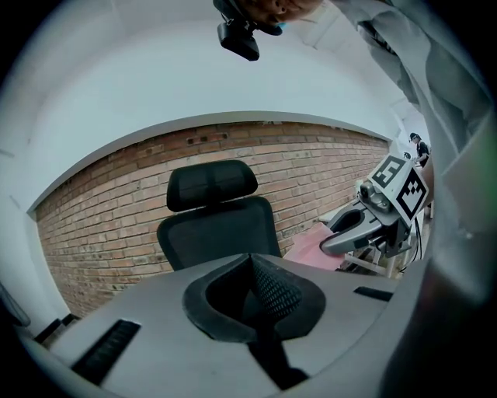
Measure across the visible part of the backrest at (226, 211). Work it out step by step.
True span ≈ 55.3 cm
Opposite edges: (165, 219), (270, 206)
Span in the image = √((270 - 165)² + (219 - 206)²) = 106 px
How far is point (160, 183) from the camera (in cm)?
61.1
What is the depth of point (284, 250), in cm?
76.4
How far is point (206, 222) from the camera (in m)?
0.535
